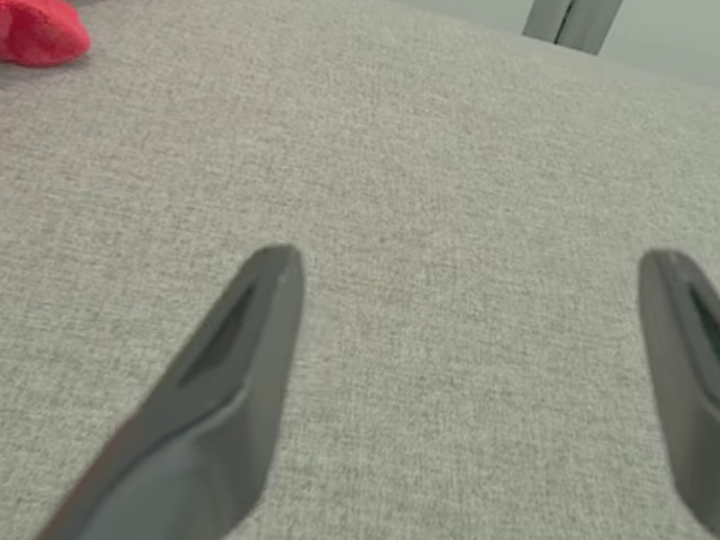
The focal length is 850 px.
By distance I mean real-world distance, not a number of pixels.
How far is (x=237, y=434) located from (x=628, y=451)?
164 mm

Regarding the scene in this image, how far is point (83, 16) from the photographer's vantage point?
322 millimetres

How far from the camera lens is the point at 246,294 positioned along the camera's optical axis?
0.098 m

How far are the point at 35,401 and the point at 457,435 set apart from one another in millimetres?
100

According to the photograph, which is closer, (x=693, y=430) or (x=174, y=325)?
(x=693, y=430)

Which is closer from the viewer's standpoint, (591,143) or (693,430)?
(693,430)

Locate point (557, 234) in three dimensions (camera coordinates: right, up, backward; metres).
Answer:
(0.068, 0.012, -0.282)

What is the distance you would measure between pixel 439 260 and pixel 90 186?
105 mm

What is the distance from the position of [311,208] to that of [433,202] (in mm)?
44

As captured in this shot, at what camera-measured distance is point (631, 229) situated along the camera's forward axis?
29.6 cm

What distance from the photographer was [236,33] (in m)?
0.340

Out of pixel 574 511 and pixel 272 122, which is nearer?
pixel 574 511

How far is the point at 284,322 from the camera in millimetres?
98

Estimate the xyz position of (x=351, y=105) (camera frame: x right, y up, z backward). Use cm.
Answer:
(-0.3, 6.2, -31.3)

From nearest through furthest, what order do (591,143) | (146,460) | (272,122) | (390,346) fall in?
1. (146,460)
2. (390,346)
3. (272,122)
4. (591,143)

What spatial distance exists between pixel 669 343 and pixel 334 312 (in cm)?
15.0

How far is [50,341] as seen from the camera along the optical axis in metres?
0.208

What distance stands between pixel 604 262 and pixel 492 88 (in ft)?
0.378

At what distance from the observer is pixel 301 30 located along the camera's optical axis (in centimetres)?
35.9

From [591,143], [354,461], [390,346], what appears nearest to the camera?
[354,461]

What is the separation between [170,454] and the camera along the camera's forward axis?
0.253ft

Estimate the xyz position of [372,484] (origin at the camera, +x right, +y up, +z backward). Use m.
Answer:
(0.003, -0.050, -0.198)

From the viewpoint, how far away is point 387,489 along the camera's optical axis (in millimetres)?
198
